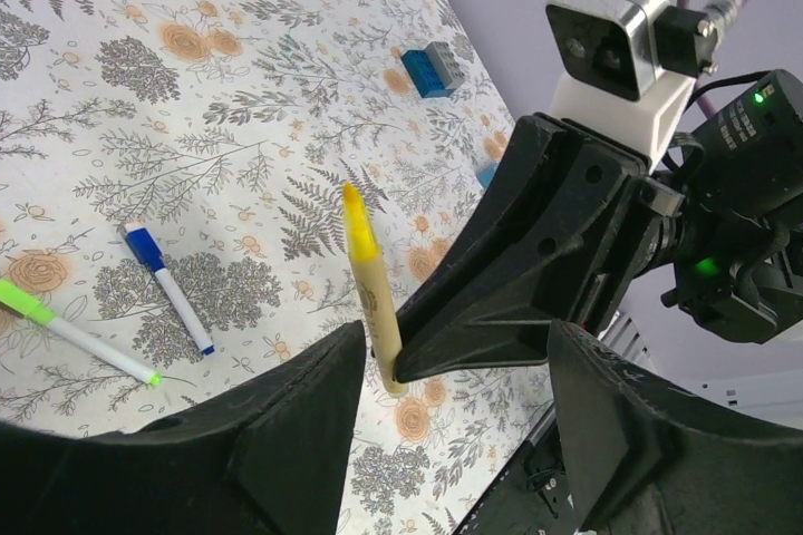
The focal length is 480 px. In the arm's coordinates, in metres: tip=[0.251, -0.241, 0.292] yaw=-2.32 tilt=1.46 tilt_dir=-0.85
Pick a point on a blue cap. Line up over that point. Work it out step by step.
Blue cap: at (144, 246)
Going straight down, the gripper lands at: (186, 456)
Gap right in the picture ~ -0.072 m
Gap up in the picture ~ 0.134 m
Picture right, in the arm's axes = (cos(yaw), sin(yaw)) = (cos(-2.32), sin(-2.32)) = (-0.681, -0.732)
Picture up, in the arm's axes = (-sin(yaw), cos(yaw)) = (0.732, -0.681)
Move = gap right * picture right + gap up * picture up = -0.072 * (-0.681, -0.732) + 0.134 * (0.732, -0.681) = (0.147, -0.039) m
Goal = tip + move = (0.251, -0.241) + (0.147, -0.039) = (0.398, -0.280) m
Distance to move = sqrt(0.147**2 + (-0.039)**2) = 0.152 m
Lined up before the move (within 0.02 m)? 0.152 >= 0.02, so no
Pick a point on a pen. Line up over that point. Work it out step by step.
Pen: at (366, 284)
Going straight down, the gripper lands at: (186, 456)
Gap right in the picture ~ -0.022 m (measured parallel to the ground, though from here the point appears right of the landing spot)
Gap up in the picture ~ 0.018 m
Picture right, in the arm's axes = (cos(yaw), sin(yaw)) = (cos(-2.32), sin(-2.32)) = (-0.681, -0.732)
Picture up, in the arm's axes = (-sin(yaw), cos(yaw)) = (0.732, -0.681)
Move = gap right * picture right + gap up * picture up = -0.022 * (-0.681, -0.732) + 0.018 * (0.732, -0.681) = (0.028, 0.004) m
Goal = tip + move = (0.251, -0.241) + (0.028, 0.004) = (0.279, -0.237) m
Distance to move = sqrt(0.028**2 + 0.004**2) = 0.028 m
Lined up before the move (within 0.02 m)? 0.028 >= 0.02, so no
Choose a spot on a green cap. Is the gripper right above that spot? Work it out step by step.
Green cap: at (22, 302)
Going straight down, the gripper lands at: (186, 456)
Gap right in the picture ~ -0.118 m
Gap up in the picture ~ 0.072 m
Picture right, in the arm's axes = (cos(yaw), sin(yaw)) = (cos(-2.32), sin(-2.32)) = (-0.681, -0.732)
Picture up, in the arm's axes = (-sin(yaw), cos(yaw)) = (0.732, -0.681)
Move = gap right * picture right + gap up * picture up = -0.118 * (-0.681, -0.732) + 0.072 * (0.732, -0.681) = (0.133, 0.037) m
Goal = tip + move = (0.251, -0.241) + (0.133, 0.037) = (0.384, -0.204) m
Distance to move = sqrt(0.133**2 + 0.037**2) = 0.138 m
Lined up (within 0.02 m)? 0.138 >= 0.02, so no
